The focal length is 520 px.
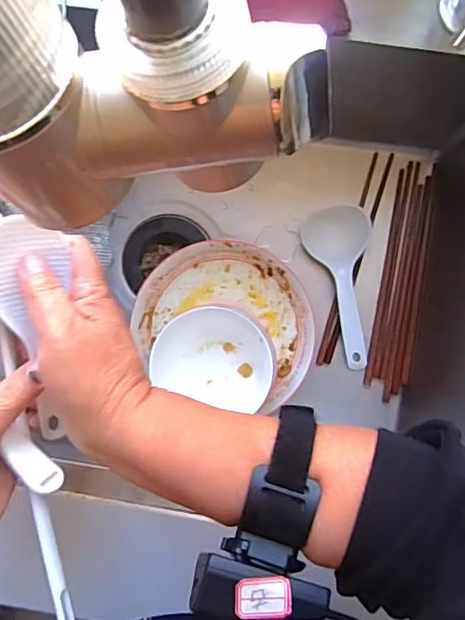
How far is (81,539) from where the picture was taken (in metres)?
0.401

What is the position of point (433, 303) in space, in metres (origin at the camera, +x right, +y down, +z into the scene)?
(0.221, -0.007, 0.568)

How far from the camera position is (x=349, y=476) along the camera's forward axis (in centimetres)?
26.0

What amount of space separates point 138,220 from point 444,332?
0.370 m

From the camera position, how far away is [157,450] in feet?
0.888

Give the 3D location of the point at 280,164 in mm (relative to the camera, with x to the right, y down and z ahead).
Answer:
(56, -168, 599)

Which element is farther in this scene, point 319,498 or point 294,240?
point 294,240

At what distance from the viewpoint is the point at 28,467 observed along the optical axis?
12.02 inches

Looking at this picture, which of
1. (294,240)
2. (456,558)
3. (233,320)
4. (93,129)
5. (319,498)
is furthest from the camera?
(294,240)

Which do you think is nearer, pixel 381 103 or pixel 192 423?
pixel 192 423

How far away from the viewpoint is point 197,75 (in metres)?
0.150

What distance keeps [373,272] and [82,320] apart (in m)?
0.396

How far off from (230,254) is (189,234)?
0.071 meters

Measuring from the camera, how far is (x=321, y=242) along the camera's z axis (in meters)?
0.576

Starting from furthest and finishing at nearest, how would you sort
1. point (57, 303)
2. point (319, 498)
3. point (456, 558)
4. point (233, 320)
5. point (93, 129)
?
point (233, 320) > point (57, 303) > point (319, 498) > point (456, 558) > point (93, 129)

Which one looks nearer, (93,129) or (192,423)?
(93,129)

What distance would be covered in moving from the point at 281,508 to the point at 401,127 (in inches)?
18.83

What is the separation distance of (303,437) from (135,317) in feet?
1.098

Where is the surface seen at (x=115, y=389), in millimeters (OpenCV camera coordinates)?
(-62, 42, 279)

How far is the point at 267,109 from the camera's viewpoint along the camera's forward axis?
0.546 ft

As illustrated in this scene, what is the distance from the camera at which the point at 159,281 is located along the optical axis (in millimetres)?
579

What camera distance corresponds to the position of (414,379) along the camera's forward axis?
58.0cm

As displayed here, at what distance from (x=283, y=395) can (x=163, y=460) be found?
0.310 metres
